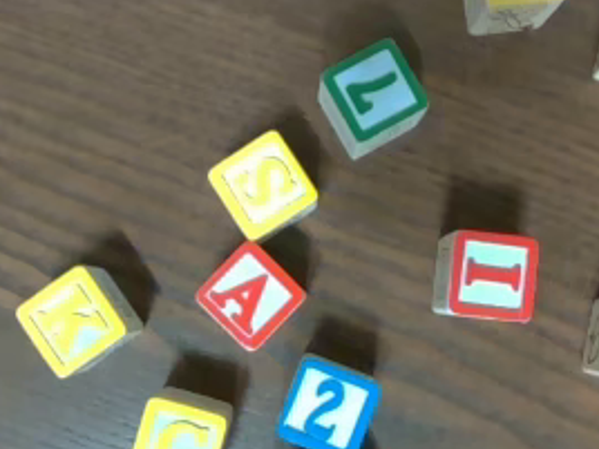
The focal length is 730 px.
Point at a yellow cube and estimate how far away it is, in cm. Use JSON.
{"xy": [262, 184], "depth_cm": 26.0}
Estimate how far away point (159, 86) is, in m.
0.291
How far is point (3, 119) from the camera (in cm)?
29.1
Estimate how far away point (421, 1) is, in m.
0.292
